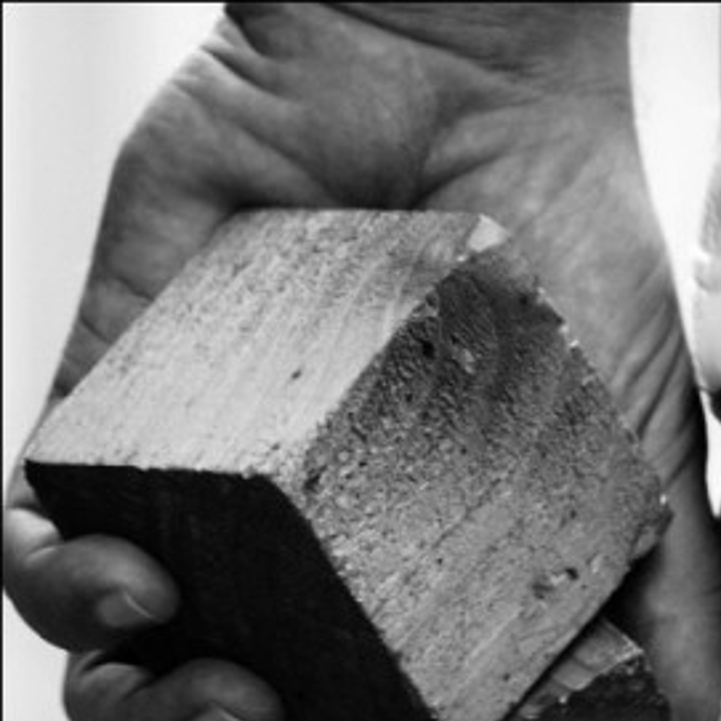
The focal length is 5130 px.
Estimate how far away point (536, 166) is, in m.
0.852
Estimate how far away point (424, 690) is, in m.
0.792
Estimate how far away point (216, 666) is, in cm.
82.4
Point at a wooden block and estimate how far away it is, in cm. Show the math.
Position in the image: (357, 472)
Opposite edges: (123, 339), (597, 605)
Span in pixels = √((597 − 123)² + (605 − 339)²) = 544 px
Physical span ≈ 8.5 cm
Distance = focal length × physical span ÷ span in pixels = 5130 × 8.5 ÷ 544 = 80.2 cm
